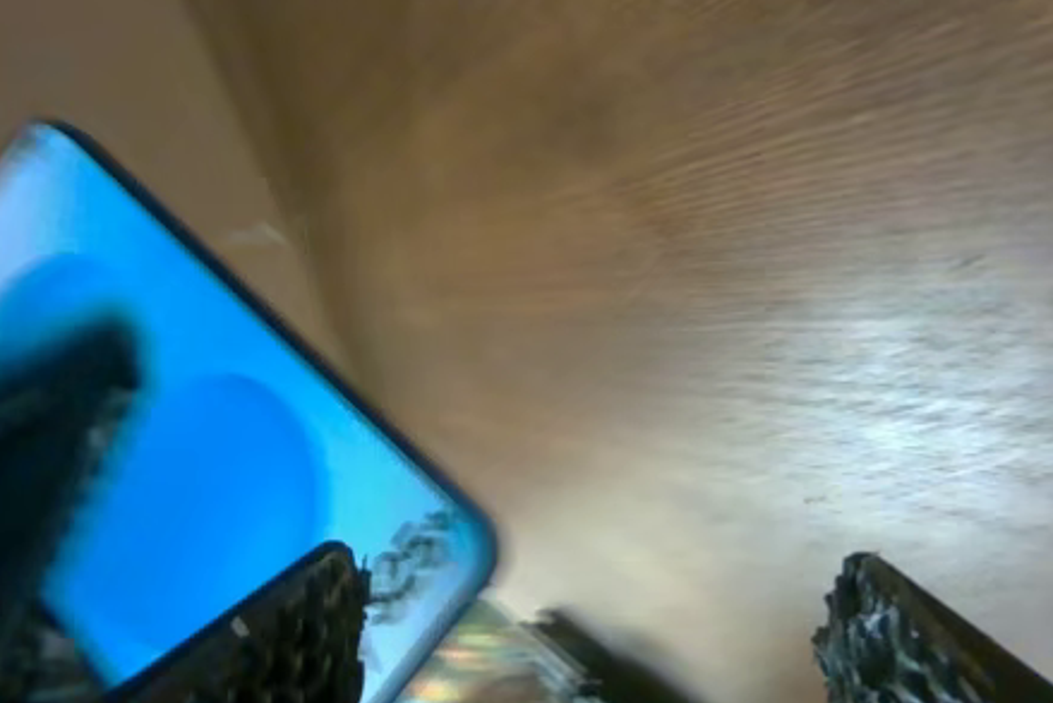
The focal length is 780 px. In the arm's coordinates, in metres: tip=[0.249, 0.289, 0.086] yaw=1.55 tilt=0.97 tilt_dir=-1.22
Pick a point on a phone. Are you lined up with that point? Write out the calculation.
Phone: pixel (257, 469)
Where the gripper would land if lowered straight down: (1046, 285)
Error right in the image ≈ -0.077 m
Error up in the image ≈ -0.040 m
Image right, in the arm's axes = (cos(yaw), sin(yaw)) = (cos(1.55), sin(1.55)) = (0.021, 1.000)
Image up, in the arm's axes = (-sin(yaw), cos(yaw)) = (-1.000, 0.021)
Move = error right × image right + error up × image up = -0.077 × (0.021, 1.000) + (-0.040) × (-1.000, 0.021) = (0.038, -0.078) m
Goal = tip + move = (0.249, 0.289) + (0.038, -0.078) = (0.287, 0.211) m
Length of the move = √(0.038² + (-0.078)²) = 0.087 m
Lined up (within 0.02 m)? 0.087 ≥ 0.02, so no
